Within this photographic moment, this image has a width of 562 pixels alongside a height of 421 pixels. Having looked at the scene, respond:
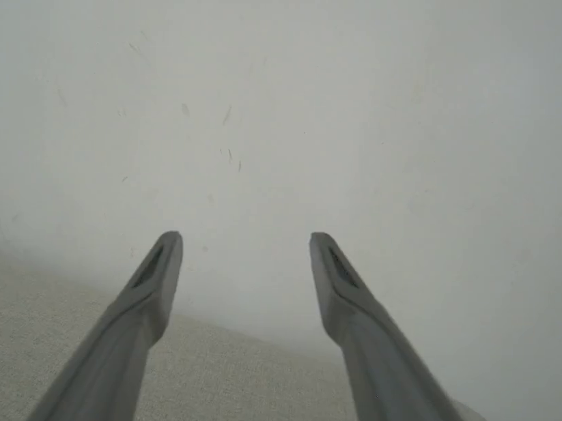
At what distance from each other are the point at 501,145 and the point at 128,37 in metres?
0.52

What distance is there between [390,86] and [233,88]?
206 mm

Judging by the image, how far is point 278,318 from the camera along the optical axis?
0.57 meters

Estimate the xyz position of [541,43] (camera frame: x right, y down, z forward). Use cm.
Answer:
(31.2, -20.0, 41.8)

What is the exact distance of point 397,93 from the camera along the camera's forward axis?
1.465 feet

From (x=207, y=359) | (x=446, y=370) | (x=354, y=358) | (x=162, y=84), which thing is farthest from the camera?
(x=446, y=370)

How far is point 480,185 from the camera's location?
1.569 ft

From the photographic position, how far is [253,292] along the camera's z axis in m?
0.56

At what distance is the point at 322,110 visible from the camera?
0.46m

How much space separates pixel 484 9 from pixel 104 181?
0.57 meters

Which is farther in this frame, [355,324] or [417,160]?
[417,160]

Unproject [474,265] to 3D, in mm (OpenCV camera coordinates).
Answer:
(277, 80, 518)

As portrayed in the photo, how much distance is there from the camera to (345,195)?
1.625 feet

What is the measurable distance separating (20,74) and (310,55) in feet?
1.43

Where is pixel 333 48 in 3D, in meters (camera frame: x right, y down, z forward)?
(0.066, -0.208, 0.433)

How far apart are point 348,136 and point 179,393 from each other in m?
0.36

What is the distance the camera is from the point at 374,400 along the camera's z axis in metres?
0.07

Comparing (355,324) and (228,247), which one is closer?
(355,324)

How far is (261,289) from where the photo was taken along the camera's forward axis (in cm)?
55.7

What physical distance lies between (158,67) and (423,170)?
0.39 m

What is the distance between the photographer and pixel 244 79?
17.76 inches

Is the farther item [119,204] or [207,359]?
[119,204]

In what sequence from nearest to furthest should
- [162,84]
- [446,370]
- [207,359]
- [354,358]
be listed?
[354,358], [207,359], [162,84], [446,370]
